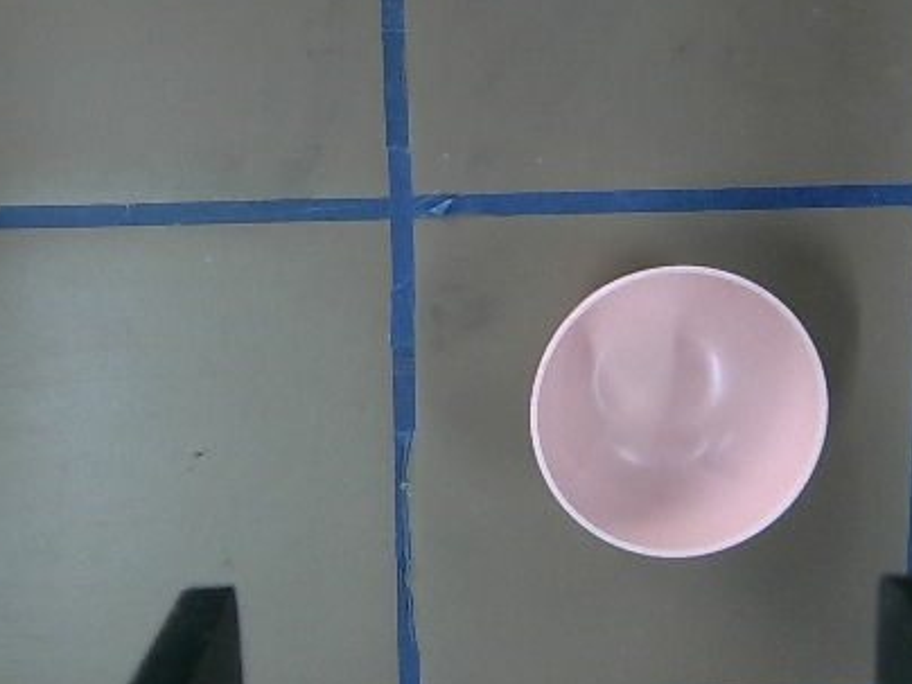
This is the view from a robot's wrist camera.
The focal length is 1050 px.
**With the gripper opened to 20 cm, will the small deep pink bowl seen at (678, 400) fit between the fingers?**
Yes

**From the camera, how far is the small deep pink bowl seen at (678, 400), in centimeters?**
46.9 cm

